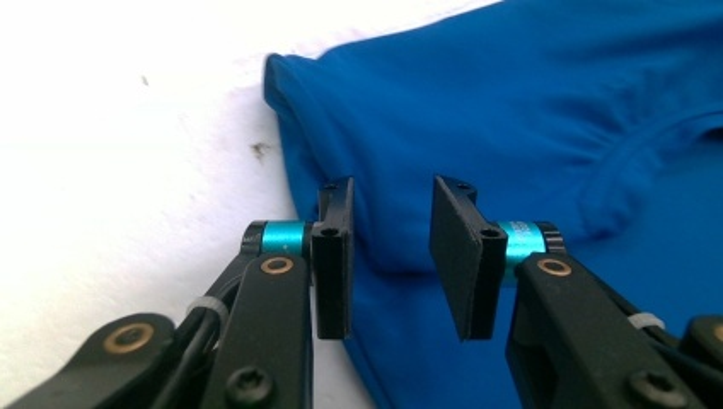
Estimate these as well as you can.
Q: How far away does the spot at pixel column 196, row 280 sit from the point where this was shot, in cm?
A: Roughly 12.0 cm.
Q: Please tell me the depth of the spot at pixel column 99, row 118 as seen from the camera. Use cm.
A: Roughly 14.1 cm.
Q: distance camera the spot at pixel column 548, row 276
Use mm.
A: Roughly 69 mm.
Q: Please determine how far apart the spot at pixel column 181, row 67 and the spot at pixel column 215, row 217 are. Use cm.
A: Roughly 7.5 cm.
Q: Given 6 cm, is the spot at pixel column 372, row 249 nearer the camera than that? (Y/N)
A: N.
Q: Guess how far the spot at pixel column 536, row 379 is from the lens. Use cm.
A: Roughly 6.9 cm.
